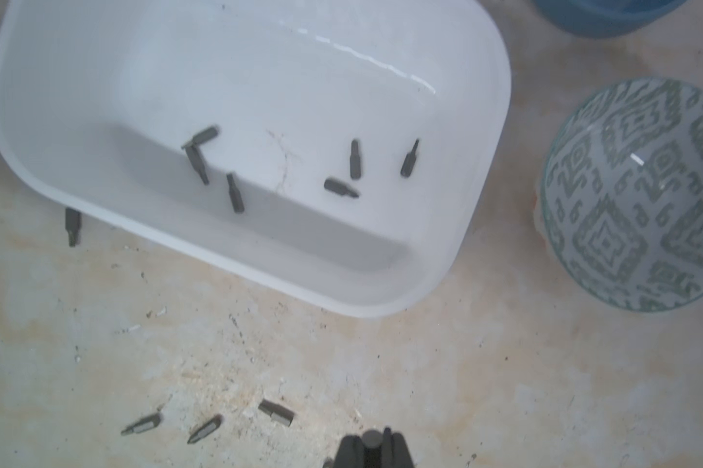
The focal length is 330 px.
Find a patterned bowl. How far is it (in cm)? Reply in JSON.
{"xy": [649, 198], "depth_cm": 21.6}
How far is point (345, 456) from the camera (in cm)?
8.3
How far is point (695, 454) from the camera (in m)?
0.236
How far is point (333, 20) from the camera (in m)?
0.213
